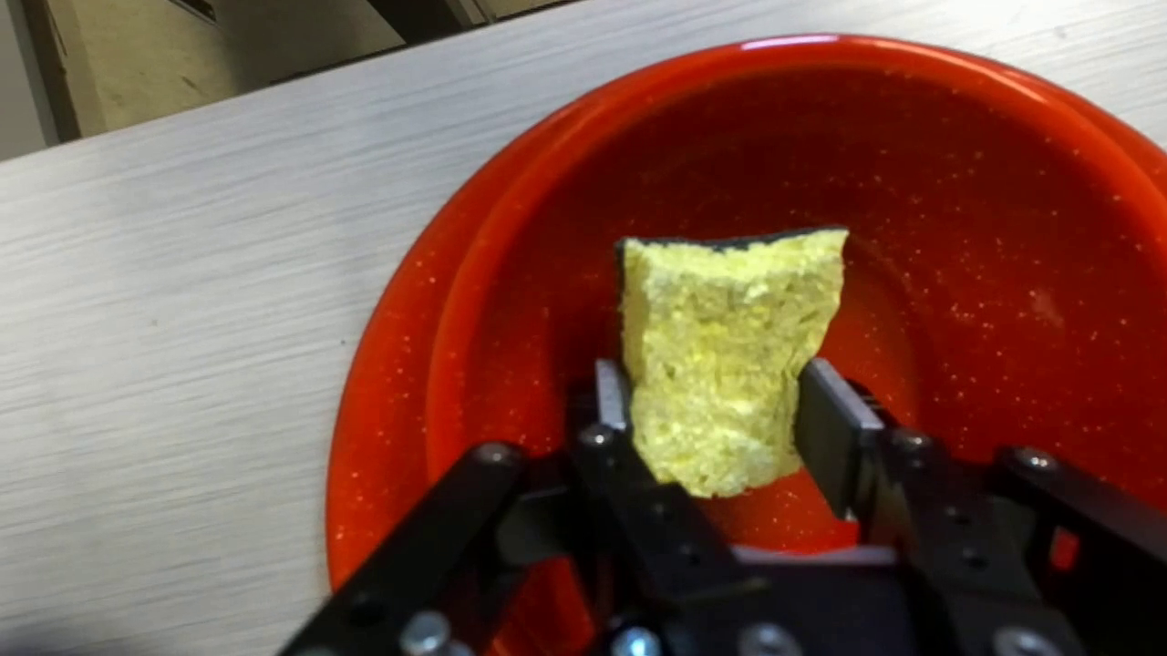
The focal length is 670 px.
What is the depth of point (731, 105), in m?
0.158
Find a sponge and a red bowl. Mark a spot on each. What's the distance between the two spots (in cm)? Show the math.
Sponge: at (734, 320), depth ~ 14.9 cm
Red bowl: at (994, 173), depth ~ 16.0 cm
Difference across the image ~ 7.3 cm
Depth difference = 16.0 - 14.9 = 1.1 cm
Straight-line distance = sqrt(difference across the image**2 + depth difference**2) = sqrt(7.3**2 + 1.1**2) = 7.4 cm
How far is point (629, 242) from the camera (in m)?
0.152
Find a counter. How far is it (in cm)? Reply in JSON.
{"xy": [183, 320], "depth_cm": 20.5}
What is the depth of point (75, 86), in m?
1.175
